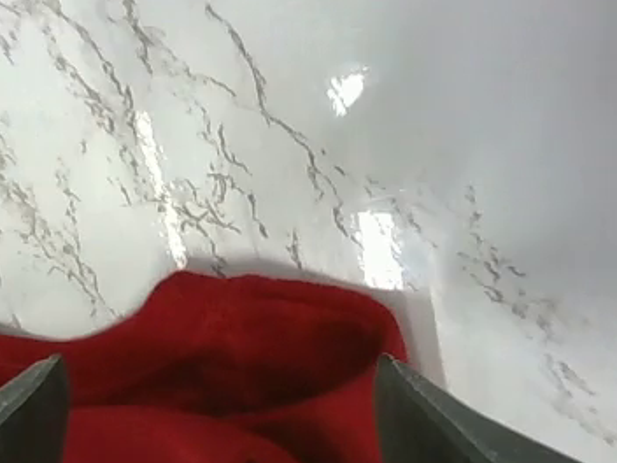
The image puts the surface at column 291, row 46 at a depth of 15.9 cm.
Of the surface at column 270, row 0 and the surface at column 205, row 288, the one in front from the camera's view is the surface at column 270, row 0.
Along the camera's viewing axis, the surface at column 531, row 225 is 15.5 cm out.
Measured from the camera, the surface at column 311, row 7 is 15.4 cm away.
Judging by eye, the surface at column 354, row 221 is 17.0 cm from the camera.
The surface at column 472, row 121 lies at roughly 15.1 cm from the camera.
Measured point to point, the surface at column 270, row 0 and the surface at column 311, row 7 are 1.0 cm apart.
